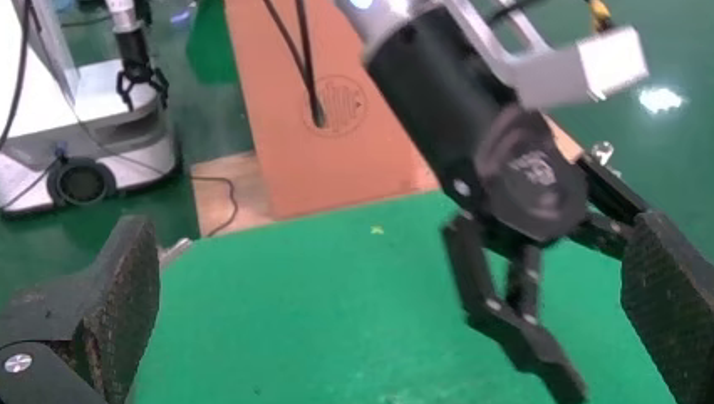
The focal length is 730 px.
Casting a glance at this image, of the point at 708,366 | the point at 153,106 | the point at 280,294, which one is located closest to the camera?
the point at 708,366

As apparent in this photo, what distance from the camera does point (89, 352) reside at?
110mm

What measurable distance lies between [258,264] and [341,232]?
101 millimetres

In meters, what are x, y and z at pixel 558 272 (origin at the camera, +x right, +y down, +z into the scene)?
(0.207, 0.073, 0.754)

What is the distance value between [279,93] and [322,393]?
914mm

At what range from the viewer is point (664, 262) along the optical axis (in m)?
0.13

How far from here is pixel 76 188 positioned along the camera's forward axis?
6.133ft

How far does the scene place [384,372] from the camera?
648mm

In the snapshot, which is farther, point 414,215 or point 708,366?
point 414,215

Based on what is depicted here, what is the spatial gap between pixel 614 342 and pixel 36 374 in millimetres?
648

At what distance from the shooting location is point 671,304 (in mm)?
129

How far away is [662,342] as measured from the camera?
0.13 m

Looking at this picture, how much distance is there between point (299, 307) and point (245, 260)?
9.5cm

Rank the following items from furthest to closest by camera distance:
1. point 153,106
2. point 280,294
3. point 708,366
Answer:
1. point 153,106
2. point 280,294
3. point 708,366

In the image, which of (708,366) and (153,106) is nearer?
(708,366)

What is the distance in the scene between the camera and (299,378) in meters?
0.64

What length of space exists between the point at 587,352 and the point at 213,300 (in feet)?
1.18

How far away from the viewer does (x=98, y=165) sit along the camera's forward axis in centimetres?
185.7

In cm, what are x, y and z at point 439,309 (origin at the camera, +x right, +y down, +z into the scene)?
(8.0, 10.5, 71.5)

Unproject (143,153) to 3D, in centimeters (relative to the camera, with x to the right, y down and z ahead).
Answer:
(-55.3, -12.5, 188.3)

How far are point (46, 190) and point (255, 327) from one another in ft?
4.52

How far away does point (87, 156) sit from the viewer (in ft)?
6.08
